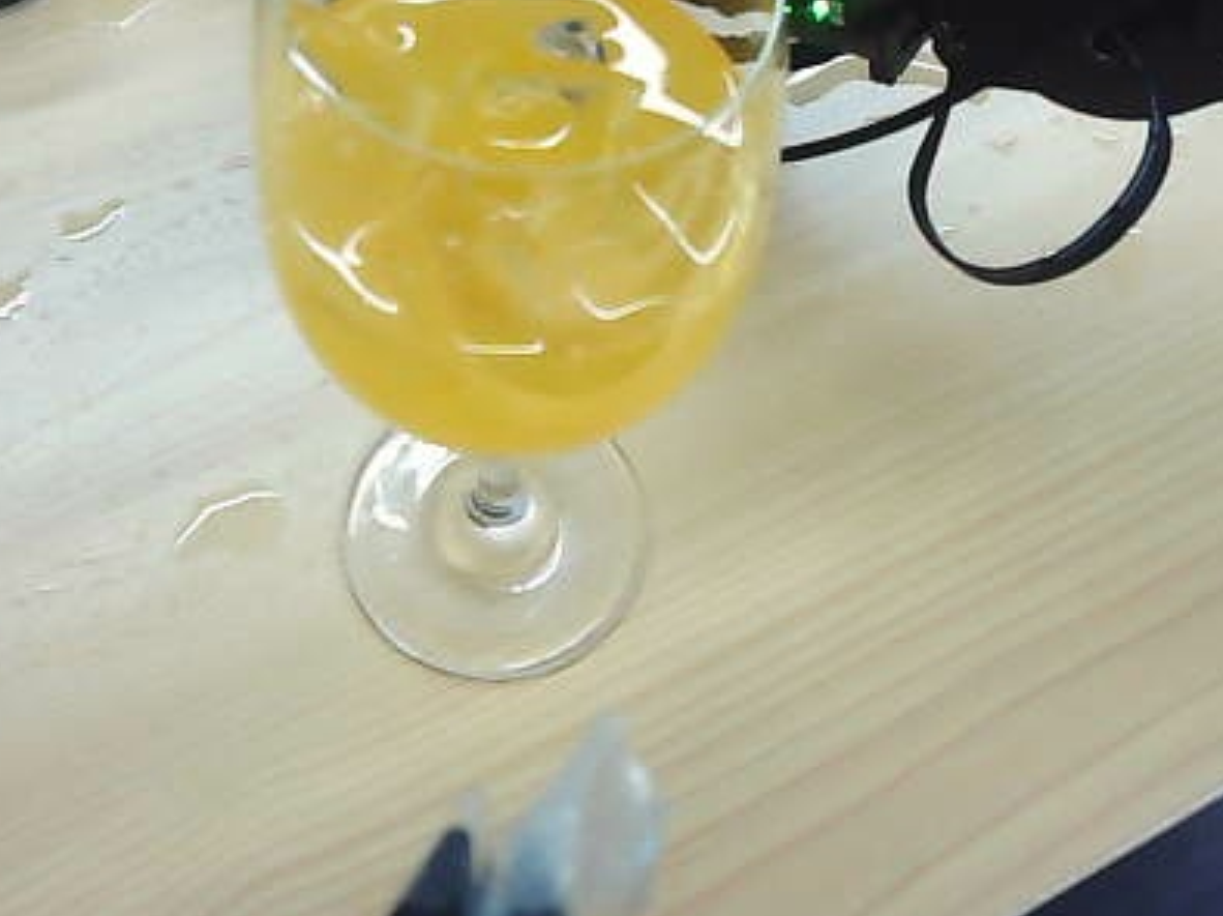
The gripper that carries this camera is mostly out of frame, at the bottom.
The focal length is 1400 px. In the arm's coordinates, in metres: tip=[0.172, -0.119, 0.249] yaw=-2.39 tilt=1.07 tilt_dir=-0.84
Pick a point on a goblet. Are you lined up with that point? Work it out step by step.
Goblet: pixel (519, 197)
Spot straight below the gripper: below the picture
Offset right in the picture ≈ -0.004 m
Offset up in the picture ≈ 0.084 m
Picture right, in the arm's axes = (cos(yaw), sin(yaw)) = (cos(-2.39), sin(-2.39)) = (-0.731, -0.683)
Picture up, in the arm's axes = (-sin(yaw), cos(yaw)) = (0.683, -0.731)
Move = offset right × picture right + offset up × picture up = -0.004 × (-0.731, -0.683) + 0.084 × (0.683, -0.731) = (0.060, -0.059) m
Goal = tip + move = (0.172, -0.119) + (0.060, -0.059) = (0.232, -0.178) m
Distance to move = √(0.060² + (-0.059)²) = 0.084 m
Lined up (within 0.02 m)? 0.084 ≥ 0.02, so no
